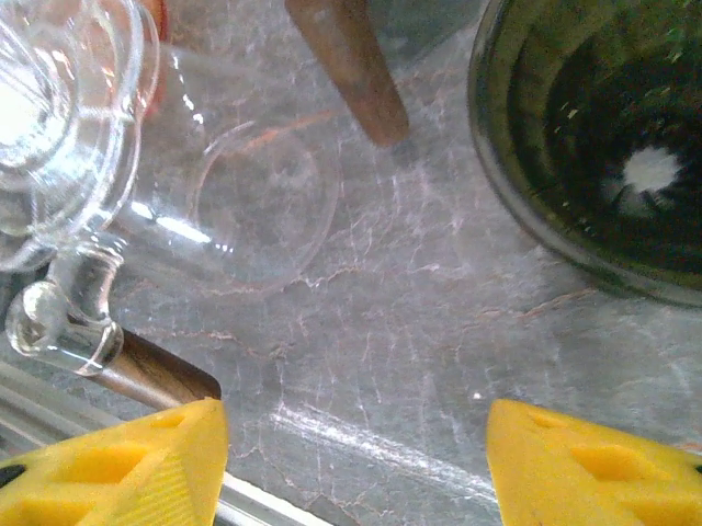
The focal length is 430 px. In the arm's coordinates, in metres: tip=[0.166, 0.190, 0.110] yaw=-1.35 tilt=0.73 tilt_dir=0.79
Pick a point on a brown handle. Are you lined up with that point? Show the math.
Brown handle: pixel (145, 373)
Going straight down, the gripper lands at: (457, 372)
Gap right in the image ~ -0.096 m
Gap up in the image ~ 0.003 m
Image right, in the arm's axes = (cos(yaw), sin(yaw)) = (cos(-1.35), sin(-1.35)) = (0.219, -0.976)
Image up, in the arm's axes = (-sin(yaw), cos(yaw)) = (0.976, 0.219)
Move = gap right * image right + gap up * image up = -0.096 * (0.219, -0.976) + 0.003 * (0.976, 0.219) = (-0.018, 0.094) m
Target = tip + move = (0.166, 0.190) + (-0.018, 0.094) = (0.148, 0.284) m
Length of the move = sqrt((-0.018)**2 + 0.094**2) = 0.096 m
Lined up (within 0.02 m)? 0.096 >= 0.02, so no
